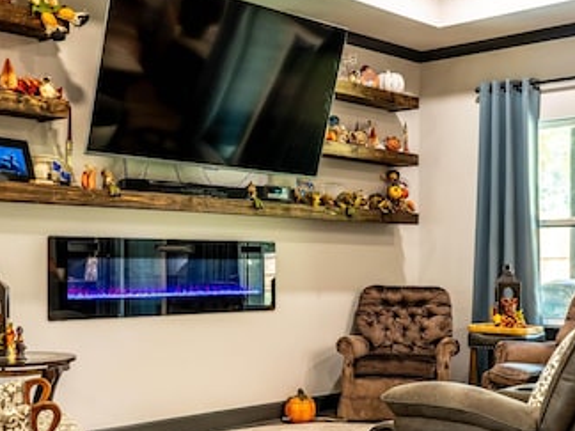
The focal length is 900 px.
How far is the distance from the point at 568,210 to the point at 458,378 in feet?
4.94

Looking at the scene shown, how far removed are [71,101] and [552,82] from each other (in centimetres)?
344

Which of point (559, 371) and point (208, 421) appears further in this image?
point (208, 421)

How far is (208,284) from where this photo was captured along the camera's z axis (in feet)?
18.8

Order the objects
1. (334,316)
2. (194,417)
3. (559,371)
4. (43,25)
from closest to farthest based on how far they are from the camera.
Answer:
(559,371)
(43,25)
(194,417)
(334,316)

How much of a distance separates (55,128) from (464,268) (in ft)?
11.2

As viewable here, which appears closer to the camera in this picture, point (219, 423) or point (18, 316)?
point (18, 316)

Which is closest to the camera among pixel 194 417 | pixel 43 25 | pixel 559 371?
pixel 559 371

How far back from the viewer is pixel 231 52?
5.56 m

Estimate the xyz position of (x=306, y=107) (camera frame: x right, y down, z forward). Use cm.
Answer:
(12, -72, 607)

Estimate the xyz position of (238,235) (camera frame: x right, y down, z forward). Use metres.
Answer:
(-0.32, 0.13, 5.97)

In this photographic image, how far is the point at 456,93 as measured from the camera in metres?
7.14

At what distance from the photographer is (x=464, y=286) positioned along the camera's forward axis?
698cm

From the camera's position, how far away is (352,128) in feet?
22.6

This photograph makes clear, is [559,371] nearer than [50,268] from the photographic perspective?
Yes

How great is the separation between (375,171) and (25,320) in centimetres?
321

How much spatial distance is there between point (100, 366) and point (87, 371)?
0.09 meters

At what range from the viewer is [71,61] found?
16.8 ft

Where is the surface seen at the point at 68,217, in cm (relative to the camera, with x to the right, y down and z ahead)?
(-122, 1, 504)

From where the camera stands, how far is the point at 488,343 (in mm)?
5966

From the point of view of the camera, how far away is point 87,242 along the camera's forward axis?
5.08 meters

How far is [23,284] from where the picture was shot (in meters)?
4.83

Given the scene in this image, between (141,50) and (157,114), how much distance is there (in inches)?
14.8
